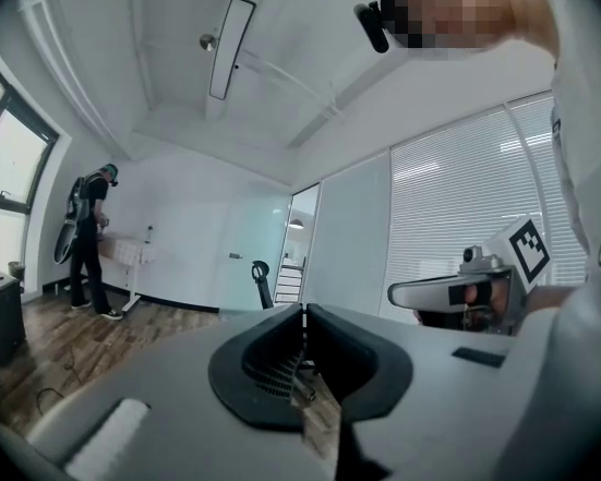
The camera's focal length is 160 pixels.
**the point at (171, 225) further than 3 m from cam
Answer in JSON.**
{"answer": false}

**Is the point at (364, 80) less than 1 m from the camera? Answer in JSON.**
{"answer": false}

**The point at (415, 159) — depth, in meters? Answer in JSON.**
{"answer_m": 1.165}

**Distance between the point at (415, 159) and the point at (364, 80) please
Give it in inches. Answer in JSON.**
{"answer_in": 60.5}

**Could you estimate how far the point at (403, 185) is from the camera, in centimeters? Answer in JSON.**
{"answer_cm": 125.5}

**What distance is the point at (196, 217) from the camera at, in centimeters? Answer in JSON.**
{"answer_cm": 238.8}

